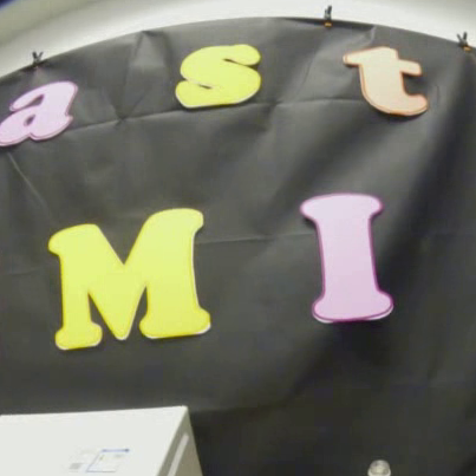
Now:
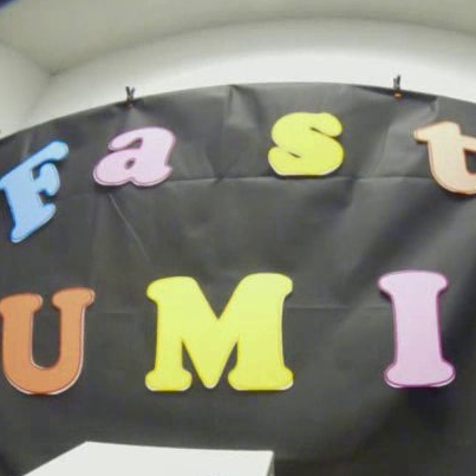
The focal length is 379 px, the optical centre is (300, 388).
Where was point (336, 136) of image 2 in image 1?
[253, 65]
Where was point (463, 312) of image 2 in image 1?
[401, 237]
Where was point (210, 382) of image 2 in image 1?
[122, 333]
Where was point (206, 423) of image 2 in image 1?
[121, 379]
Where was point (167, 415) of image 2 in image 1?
[81, 375]
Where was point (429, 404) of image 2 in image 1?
[367, 339]
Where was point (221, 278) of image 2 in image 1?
[125, 220]
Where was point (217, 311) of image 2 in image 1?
[123, 255]
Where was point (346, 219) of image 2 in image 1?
[264, 145]
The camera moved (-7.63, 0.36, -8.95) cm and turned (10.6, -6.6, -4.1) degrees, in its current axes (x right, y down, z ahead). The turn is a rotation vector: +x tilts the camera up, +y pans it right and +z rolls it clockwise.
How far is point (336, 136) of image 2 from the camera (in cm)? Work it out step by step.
Match in image 1: (253, 65)
Lens distortion: too large to triangulate
Estimated depth ≈ 80.3 cm
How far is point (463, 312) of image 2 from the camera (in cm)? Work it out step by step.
Match in image 1: (401, 237)
Lens distortion: too large to triangulate
Estimated depth ≈ 83.0 cm
